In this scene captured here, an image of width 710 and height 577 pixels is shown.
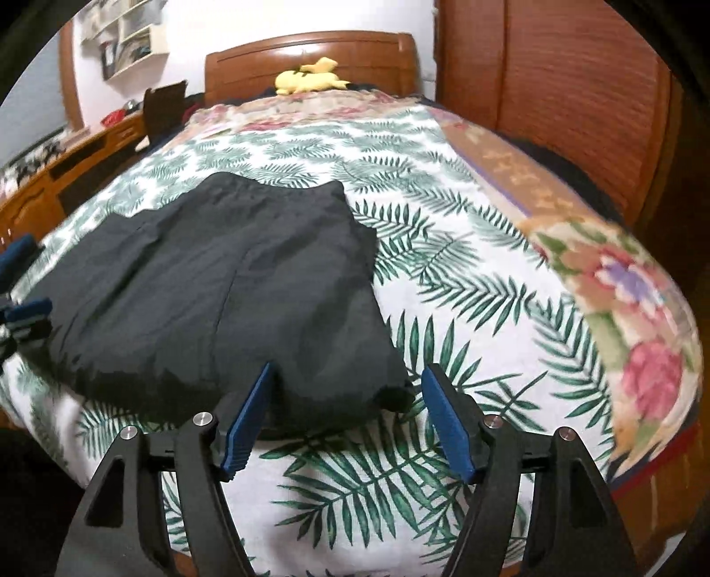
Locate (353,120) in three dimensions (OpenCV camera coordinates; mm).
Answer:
(19, -588, 786)

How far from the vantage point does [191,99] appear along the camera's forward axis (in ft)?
4.155

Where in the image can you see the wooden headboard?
(311, 53)

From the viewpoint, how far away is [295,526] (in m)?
0.106

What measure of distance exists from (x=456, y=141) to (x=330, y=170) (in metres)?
0.316

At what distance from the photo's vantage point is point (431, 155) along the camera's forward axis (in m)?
0.489

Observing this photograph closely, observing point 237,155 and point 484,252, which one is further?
point 237,155

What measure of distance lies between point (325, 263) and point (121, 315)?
17.1cm

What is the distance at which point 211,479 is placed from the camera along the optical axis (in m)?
0.049

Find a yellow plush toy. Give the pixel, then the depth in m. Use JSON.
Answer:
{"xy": [311, 78], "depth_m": 1.254}

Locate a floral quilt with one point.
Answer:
[621, 311]

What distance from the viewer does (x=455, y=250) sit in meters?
0.272

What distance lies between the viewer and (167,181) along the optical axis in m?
0.537

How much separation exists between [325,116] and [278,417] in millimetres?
1153

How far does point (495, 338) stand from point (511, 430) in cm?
12.3

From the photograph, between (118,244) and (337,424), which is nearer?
(337,424)

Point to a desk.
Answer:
(67, 164)

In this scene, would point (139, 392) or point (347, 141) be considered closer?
point (139, 392)

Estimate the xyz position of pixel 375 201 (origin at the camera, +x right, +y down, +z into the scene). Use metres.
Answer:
(0.039, -0.130, 0.360)

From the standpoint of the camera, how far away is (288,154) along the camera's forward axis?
0.554 m

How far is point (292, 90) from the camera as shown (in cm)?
127.5
